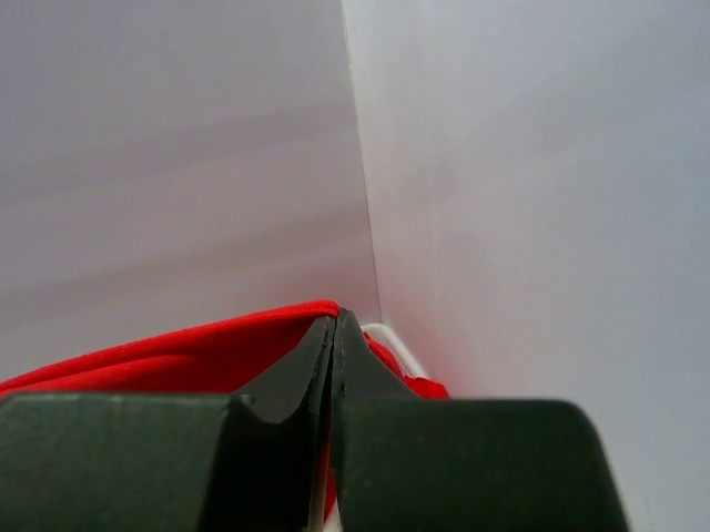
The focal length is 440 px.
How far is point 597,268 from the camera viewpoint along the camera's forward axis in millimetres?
339

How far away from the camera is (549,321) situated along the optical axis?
1.361 ft

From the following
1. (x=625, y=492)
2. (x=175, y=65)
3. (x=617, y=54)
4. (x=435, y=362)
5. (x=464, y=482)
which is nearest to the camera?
(x=464, y=482)

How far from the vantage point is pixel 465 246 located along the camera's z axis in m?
0.525

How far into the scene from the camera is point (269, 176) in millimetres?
737

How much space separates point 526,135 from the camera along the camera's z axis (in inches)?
14.52

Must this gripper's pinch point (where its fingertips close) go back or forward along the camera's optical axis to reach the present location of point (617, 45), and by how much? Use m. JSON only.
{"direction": "forward", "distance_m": 0.120}

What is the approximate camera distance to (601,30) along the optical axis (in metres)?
0.276

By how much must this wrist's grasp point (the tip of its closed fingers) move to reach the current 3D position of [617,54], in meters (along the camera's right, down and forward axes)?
(0.172, -0.154, 0.121)

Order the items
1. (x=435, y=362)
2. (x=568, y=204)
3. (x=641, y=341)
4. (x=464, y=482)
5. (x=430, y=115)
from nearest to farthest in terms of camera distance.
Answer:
1. (x=464, y=482)
2. (x=641, y=341)
3. (x=568, y=204)
4. (x=430, y=115)
5. (x=435, y=362)

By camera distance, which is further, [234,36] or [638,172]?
[234,36]

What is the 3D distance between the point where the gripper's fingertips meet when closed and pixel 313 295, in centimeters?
72.4

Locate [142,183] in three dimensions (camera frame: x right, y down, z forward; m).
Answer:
(-0.330, -0.139, 0.670)

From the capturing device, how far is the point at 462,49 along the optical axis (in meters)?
0.418

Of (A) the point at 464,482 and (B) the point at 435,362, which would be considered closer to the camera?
(A) the point at 464,482

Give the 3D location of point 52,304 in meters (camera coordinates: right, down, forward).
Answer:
(-0.492, 0.051, 0.699)

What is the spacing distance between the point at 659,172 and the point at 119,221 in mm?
699

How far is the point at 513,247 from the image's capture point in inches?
17.11

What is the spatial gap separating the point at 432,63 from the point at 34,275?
0.661 meters

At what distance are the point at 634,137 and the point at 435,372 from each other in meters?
0.534

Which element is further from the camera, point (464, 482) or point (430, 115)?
point (430, 115)

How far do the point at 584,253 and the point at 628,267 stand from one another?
4.0cm

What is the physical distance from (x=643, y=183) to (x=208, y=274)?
0.669 meters

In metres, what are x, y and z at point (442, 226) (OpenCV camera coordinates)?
(0.113, -0.060, 0.566)

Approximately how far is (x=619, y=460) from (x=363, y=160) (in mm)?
582

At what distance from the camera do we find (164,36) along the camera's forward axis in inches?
23.63

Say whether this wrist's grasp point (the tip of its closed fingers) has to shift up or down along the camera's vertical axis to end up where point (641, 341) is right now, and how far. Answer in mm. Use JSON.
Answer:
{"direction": "down", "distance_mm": 35}
